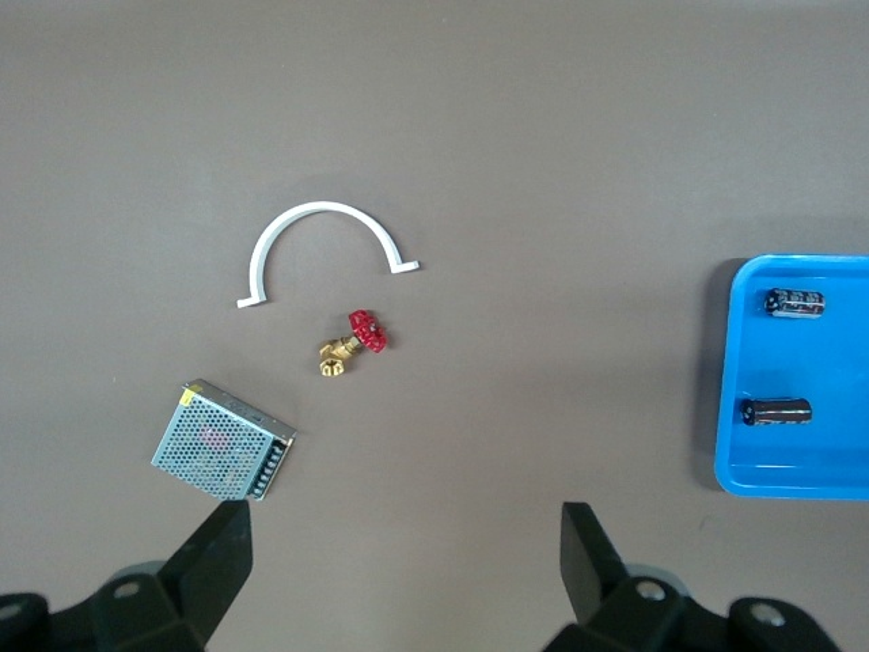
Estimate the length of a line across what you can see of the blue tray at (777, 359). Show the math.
True span ≈ 26.7 cm
Opposite edges: (792, 256), (792, 497)
Span in pixels = 497 - 256 = 241 px
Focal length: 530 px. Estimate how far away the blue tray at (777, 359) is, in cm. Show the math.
Depth = focal length · true span / span in pixels = 530 · 26.7 / 241 = 58.7 cm
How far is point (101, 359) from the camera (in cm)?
60.4
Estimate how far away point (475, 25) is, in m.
0.55
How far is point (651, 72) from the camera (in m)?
0.55
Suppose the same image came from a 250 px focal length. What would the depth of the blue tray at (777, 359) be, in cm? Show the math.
Depth = focal length · true span / span in pixels = 250 · 26.7 / 241 = 27.7 cm
